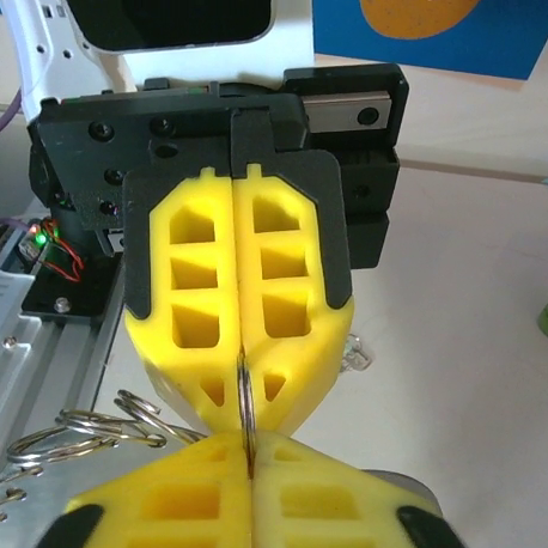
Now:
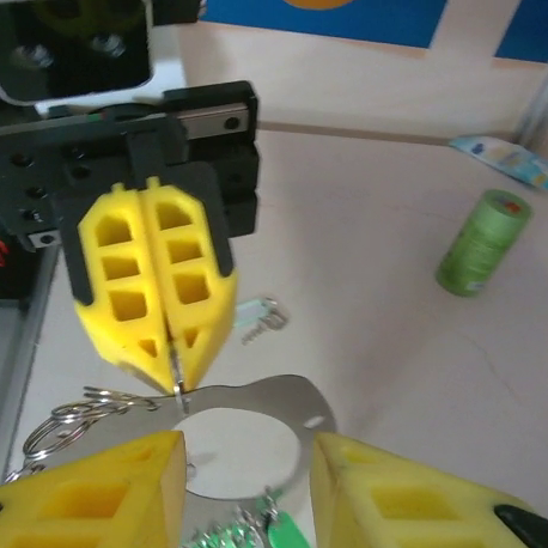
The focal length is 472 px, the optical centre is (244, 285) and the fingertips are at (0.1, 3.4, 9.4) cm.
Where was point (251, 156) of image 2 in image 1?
[388, 163]
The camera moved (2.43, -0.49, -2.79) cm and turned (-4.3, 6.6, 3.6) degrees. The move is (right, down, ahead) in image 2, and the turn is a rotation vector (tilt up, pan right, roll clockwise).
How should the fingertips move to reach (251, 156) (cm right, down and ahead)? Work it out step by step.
Match in image 1: (388, 163)
Lens distortion: small
With the camera's turn undone = (388, 163) rotated by (4.3, -6.6, -3.6) degrees = (324, 121)
Parallax in x = 324 − 251 = 73 px
Pixels from centre = 324 − 244 = 80 px
Depth = (focal length × move right − pixels from centre × move ahead) ÷ parallax = (472 × 2.43 − 80 × (-2.79)) ÷ 73 = (1146.96 − (-223.2)) ÷ 73 = 1370.16 ÷ 73 = 18.8 cm
Right of the camera = (x − centre x) × depth ÷ focal length = (251 − 244) × 18.8 ÷ 472 = 0.3 cm
Down from the camera = (y − centre y) × depth ÷ focal length = (156 − 285) × 18.8 ÷ 472 = -5.1 cm
Offset = (right, down, depth) − fingertips = (0.3, -5.1, 18.8) − (0.1, 3.4, 9.4) = (0.2, -8.5, 9.4) cm
If I closed now, would that point be between the fingertips? no
